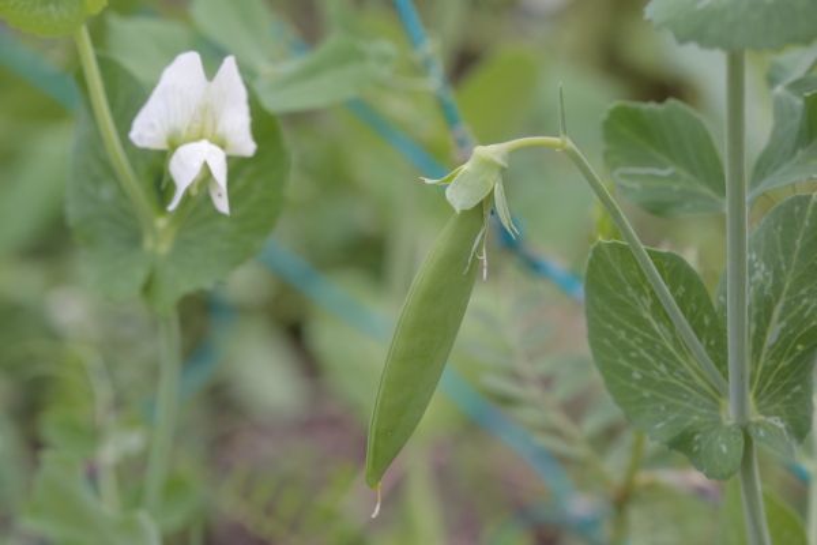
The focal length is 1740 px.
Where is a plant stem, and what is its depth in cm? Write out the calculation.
Position in the image: (737, 247)
Edge pixels: (734, 53), (740, 421)
Size in the image = sqrt((740 - 734)^2 + (421 - 53)^2) = 368 px
Physical size: about 7.7 cm
Depth = focal length * physical size / size in the image = 1740 * 7.7 / 368 = 36.4 cm
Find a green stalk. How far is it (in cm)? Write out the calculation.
Position in the image: (633, 244)
Edge pixels: (560, 102), (726, 391)
Size in the image = sqrt((726 - 560)^2 + (391 - 102)^2) = 333 px
Physical size: about 7.1 cm
Depth = focal length * physical size / size in the image = 1740 * 7.1 / 333 = 37.1 cm
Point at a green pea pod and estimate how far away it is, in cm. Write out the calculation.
Position in the image: (424, 339)
Edge pixels: (369, 484), (475, 206)
Size in the image = sqrt((475 - 369)^2 + (484 - 206)^2) = 298 px
Physical size: about 6.3 cm
Depth = focal length * physical size / size in the image = 1740 * 6.3 / 298 = 36.8 cm
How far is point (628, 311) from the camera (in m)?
0.395
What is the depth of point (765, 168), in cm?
40.3
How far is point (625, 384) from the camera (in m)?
0.404
